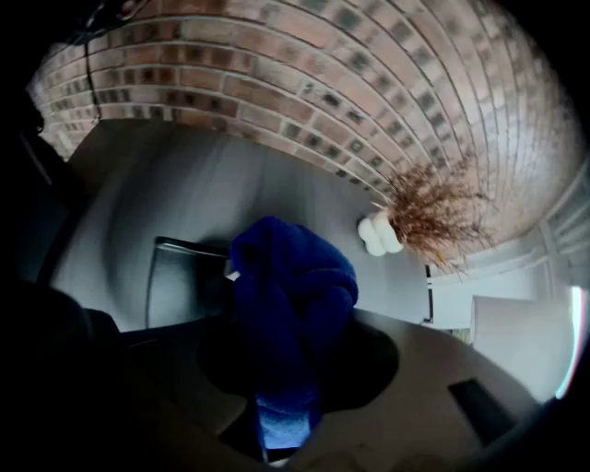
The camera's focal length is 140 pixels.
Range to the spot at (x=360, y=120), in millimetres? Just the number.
291
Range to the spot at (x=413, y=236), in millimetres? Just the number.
213
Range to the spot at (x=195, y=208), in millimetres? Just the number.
172
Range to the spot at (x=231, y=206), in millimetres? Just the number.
199
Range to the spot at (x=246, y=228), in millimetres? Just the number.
200
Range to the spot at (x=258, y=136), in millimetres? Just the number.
358
